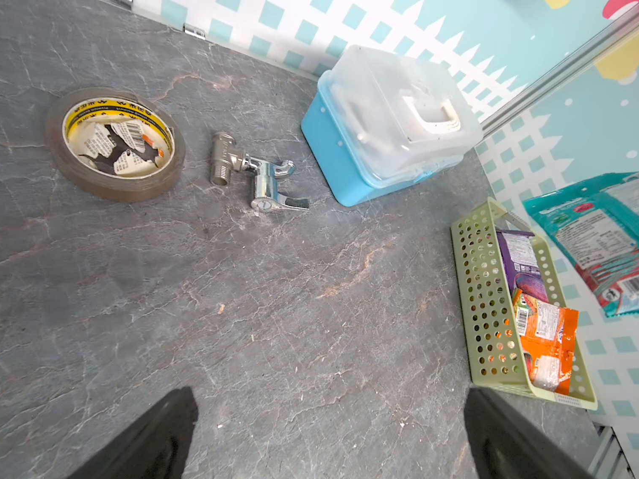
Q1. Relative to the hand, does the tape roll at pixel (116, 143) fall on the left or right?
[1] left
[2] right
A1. [1] left

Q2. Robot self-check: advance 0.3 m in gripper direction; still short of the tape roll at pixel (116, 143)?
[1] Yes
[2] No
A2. [2] No

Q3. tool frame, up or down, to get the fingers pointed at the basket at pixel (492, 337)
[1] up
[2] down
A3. [2] down

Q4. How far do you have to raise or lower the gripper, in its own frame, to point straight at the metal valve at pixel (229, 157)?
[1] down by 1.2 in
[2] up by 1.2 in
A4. [2] up by 1.2 in

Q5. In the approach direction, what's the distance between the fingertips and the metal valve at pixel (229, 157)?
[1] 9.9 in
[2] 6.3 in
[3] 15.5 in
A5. [1] 9.9 in

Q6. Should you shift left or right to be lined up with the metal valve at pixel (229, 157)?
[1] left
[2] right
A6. [1] left

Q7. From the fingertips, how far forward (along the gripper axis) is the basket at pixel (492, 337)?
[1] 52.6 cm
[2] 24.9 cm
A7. [2] 24.9 cm

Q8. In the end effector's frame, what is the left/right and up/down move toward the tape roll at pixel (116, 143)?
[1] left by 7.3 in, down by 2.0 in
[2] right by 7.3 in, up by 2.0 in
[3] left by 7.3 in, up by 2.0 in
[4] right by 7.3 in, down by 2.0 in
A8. [3] left by 7.3 in, up by 2.0 in

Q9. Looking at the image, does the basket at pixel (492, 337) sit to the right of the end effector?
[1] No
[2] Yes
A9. [2] Yes

